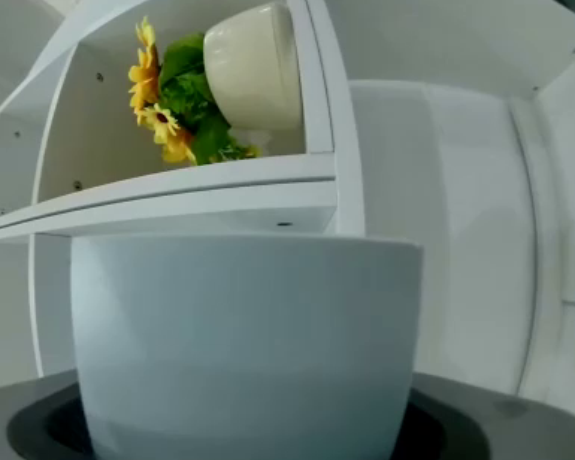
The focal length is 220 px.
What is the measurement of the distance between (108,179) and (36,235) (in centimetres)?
14.7

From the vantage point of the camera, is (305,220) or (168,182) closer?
(168,182)

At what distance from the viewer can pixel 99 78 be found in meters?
0.25

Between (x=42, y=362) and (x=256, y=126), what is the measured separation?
0.38 metres

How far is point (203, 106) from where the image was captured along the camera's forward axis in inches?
8.11

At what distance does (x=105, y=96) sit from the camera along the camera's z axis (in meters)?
0.27

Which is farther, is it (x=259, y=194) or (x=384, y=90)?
(x=384, y=90)

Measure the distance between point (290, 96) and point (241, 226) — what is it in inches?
4.72

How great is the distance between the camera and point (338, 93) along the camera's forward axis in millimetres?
145

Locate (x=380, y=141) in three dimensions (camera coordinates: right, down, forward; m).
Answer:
(0.167, -0.158, 0.400)

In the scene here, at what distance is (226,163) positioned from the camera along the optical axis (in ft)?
0.47

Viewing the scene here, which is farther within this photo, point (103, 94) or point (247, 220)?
point (103, 94)

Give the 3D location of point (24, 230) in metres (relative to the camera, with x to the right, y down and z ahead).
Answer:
(-0.313, -0.012, 0.161)

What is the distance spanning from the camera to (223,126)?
23.4cm

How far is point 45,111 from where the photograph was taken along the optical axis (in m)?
0.29

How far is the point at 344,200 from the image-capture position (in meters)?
0.13

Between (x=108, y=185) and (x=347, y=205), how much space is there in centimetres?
18.5

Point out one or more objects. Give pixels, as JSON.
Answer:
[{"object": "box", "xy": [242, 378]}]
